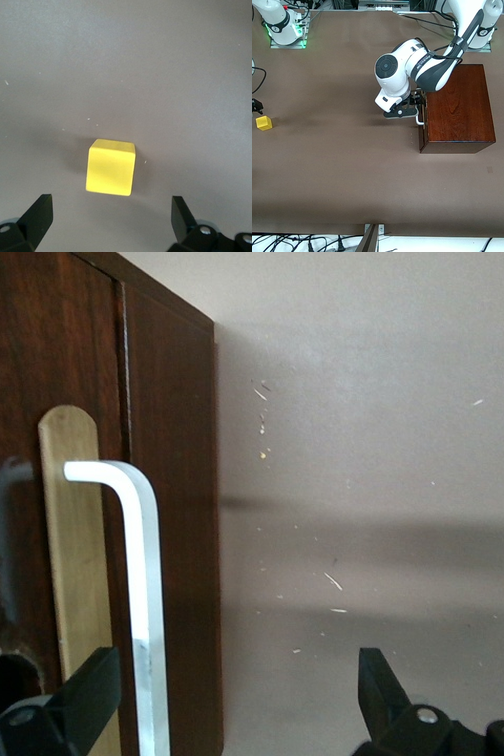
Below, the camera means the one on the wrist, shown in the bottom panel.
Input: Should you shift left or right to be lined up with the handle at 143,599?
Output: left
